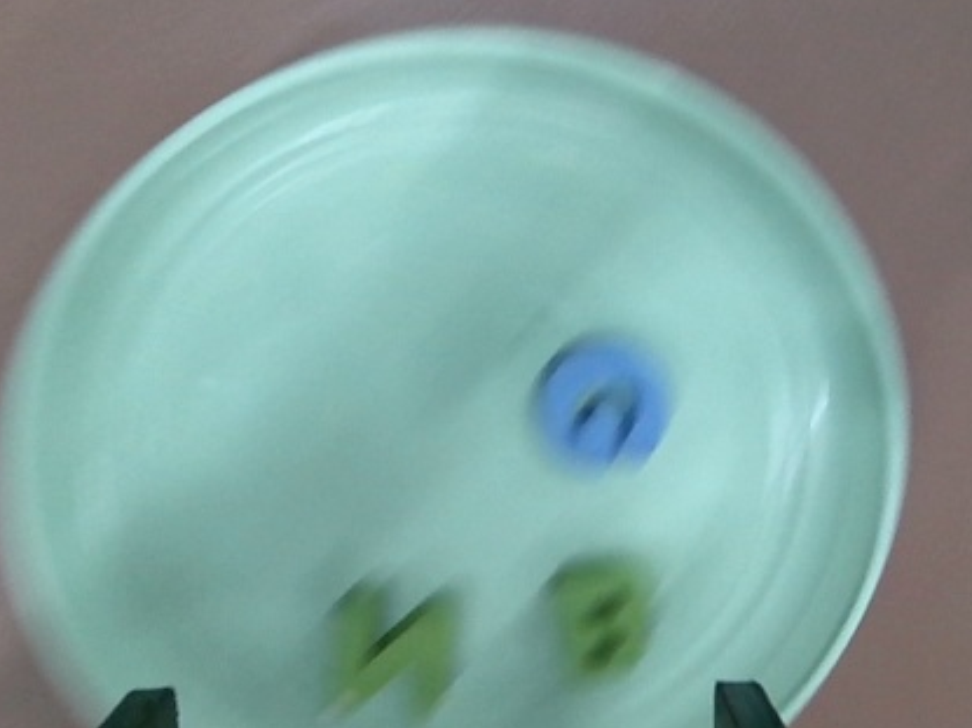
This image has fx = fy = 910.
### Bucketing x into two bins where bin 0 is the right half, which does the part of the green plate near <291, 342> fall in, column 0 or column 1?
column 1

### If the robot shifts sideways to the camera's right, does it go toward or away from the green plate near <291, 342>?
away from

